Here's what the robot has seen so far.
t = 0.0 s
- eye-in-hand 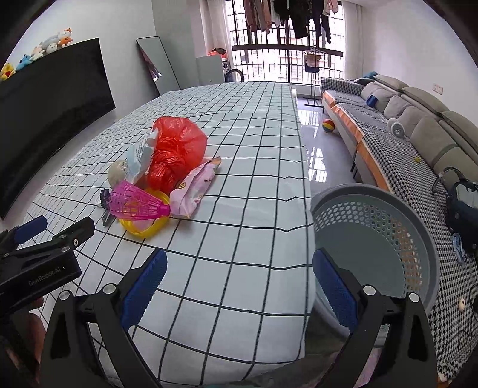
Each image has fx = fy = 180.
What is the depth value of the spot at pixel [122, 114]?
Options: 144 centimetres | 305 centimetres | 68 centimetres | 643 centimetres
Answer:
144 centimetres
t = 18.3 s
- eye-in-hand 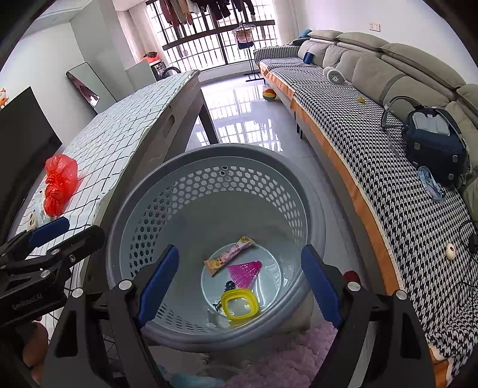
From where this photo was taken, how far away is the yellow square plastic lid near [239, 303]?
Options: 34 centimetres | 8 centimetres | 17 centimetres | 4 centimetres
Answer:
34 centimetres
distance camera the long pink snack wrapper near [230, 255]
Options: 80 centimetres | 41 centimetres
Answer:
41 centimetres
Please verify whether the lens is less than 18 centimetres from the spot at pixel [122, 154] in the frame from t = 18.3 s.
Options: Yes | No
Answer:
No
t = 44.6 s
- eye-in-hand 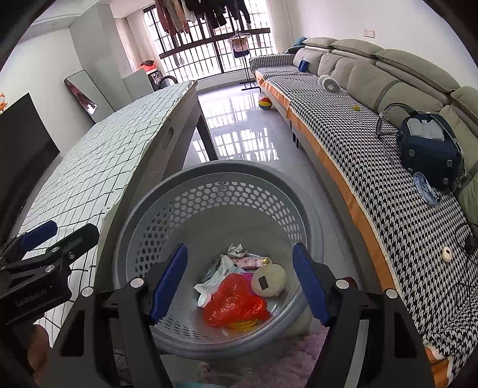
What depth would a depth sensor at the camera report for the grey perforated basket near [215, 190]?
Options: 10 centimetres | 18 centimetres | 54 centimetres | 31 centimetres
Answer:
31 centimetres
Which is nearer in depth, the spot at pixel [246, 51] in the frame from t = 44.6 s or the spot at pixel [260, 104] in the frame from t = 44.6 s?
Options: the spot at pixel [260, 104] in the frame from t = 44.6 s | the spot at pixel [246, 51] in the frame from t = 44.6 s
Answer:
the spot at pixel [260, 104] in the frame from t = 44.6 s
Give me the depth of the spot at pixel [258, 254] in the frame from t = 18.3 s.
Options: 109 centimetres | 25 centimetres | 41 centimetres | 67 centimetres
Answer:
41 centimetres
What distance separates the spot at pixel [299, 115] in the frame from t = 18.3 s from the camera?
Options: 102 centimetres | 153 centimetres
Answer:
102 centimetres
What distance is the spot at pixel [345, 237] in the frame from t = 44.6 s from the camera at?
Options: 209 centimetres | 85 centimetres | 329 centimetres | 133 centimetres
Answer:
85 centimetres
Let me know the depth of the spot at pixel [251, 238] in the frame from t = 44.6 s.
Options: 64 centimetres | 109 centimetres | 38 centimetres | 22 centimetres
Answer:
38 centimetres
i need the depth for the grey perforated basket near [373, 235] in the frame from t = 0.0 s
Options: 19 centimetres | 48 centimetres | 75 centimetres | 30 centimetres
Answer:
30 centimetres
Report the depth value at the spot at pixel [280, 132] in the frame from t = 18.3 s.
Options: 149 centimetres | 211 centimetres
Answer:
149 centimetres
